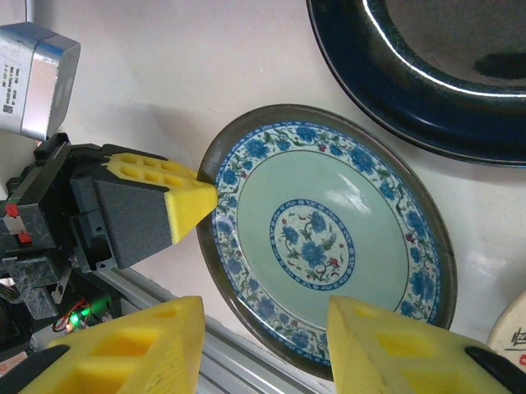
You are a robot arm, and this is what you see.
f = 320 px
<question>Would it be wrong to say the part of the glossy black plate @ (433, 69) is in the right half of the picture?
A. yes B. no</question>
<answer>B. no</answer>
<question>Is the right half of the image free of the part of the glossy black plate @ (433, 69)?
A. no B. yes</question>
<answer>A. no</answer>
